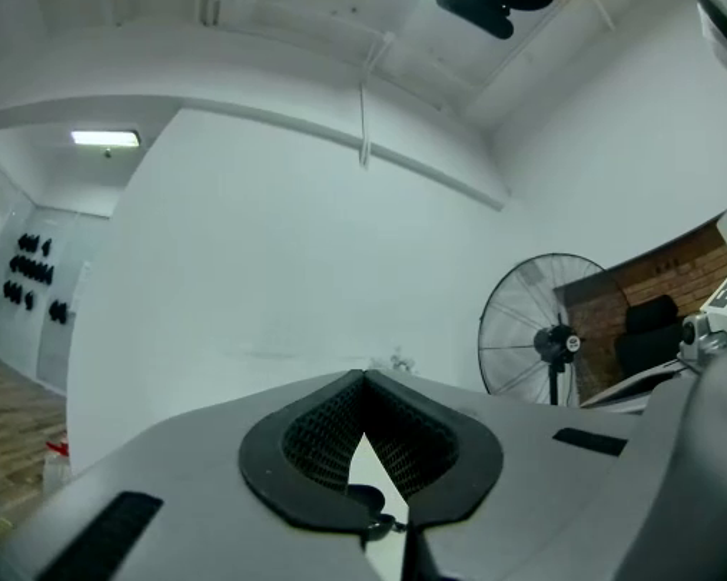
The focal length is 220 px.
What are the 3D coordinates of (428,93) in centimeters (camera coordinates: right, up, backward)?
(58.9, 168.5, -139.3)

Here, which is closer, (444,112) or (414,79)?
(414,79)

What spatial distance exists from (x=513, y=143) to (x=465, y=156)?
63.6cm

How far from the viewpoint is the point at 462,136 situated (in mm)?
1530

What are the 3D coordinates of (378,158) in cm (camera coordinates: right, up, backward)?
(9.1, 75.0, -109.0)

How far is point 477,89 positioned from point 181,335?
2544 mm

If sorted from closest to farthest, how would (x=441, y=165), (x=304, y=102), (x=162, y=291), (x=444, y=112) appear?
(x=162, y=291)
(x=304, y=102)
(x=441, y=165)
(x=444, y=112)

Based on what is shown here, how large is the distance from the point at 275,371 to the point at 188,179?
2.646 feet

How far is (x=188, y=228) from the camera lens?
61.7 centimetres

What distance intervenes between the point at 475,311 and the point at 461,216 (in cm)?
60.2

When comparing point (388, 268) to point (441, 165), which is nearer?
point (388, 268)

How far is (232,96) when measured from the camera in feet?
2.414

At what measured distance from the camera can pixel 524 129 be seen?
137.0cm

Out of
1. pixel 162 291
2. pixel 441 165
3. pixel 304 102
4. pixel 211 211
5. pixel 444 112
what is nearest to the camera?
pixel 162 291

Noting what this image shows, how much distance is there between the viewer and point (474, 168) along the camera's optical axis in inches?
56.67

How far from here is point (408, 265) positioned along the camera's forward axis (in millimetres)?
973

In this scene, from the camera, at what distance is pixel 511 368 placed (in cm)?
87.4

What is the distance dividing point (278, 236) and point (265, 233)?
49 mm

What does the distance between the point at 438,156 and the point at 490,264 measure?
31.18 inches

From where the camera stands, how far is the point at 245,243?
27.45 inches

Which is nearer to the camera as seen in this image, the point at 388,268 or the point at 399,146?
the point at 388,268

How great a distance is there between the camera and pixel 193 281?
59.7 cm

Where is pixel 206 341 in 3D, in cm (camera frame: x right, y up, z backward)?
(-48.2, -16.9, -58.0)
